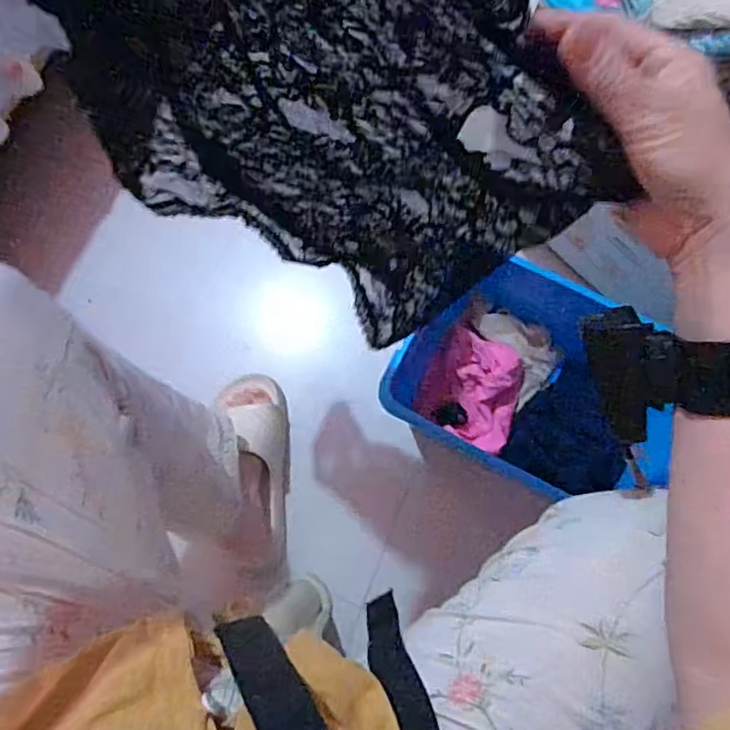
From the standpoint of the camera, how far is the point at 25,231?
848 millimetres

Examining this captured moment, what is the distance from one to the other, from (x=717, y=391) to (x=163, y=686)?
0.326m

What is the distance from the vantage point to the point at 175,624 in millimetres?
365

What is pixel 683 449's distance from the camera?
292 millimetres

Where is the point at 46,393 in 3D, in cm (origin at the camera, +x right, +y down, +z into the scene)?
(-21.0, 1.9, 41.1)

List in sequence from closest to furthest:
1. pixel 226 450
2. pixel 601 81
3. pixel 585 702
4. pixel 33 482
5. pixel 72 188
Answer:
pixel 601 81 → pixel 585 702 → pixel 33 482 → pixel 226 450 → pixel 72 188

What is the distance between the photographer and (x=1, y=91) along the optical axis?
0.783m

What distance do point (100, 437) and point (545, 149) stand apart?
0.348 metres

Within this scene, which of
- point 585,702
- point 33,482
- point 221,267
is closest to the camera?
point 585,702

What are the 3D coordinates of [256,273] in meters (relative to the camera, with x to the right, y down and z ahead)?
(-0.184, -0.159, 1.040)

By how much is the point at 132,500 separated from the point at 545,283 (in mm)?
491

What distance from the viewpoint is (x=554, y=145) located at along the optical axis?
0.287 m

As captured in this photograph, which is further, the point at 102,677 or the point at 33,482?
the point at 33,482

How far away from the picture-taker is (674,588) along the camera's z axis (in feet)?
0.957

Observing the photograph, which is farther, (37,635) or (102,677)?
(37,635)

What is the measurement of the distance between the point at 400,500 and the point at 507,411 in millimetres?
186

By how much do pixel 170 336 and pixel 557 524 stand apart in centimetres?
78.8

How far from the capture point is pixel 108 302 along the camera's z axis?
0.936 m

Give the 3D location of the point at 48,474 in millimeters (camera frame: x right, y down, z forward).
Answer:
(-206, 71, 404)

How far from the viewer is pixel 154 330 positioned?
1.000 m

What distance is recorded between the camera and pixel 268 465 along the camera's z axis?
2.467 ft

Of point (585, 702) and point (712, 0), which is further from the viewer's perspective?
point (712, 0)

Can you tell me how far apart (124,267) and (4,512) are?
61.3cm
